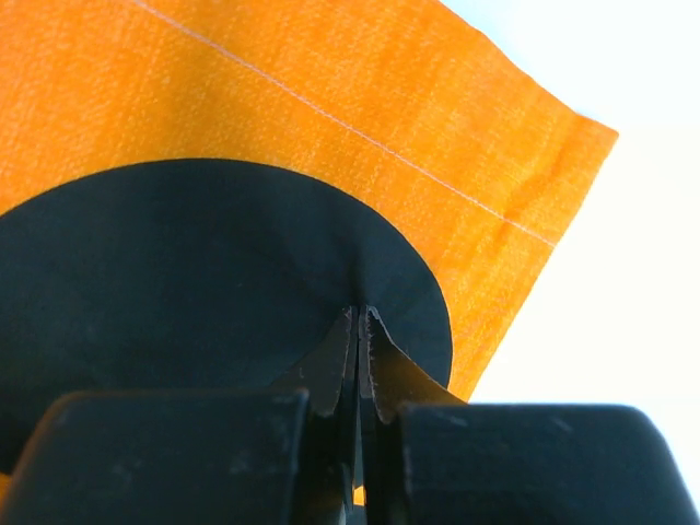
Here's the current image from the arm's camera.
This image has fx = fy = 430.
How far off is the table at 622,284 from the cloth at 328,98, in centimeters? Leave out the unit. 13.6
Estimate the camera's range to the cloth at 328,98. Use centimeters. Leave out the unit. 12.9
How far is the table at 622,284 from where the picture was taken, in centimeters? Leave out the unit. 17.0
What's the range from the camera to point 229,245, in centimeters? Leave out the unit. 13.0
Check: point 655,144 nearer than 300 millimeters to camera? Yes.
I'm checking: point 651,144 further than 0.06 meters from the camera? Yes.
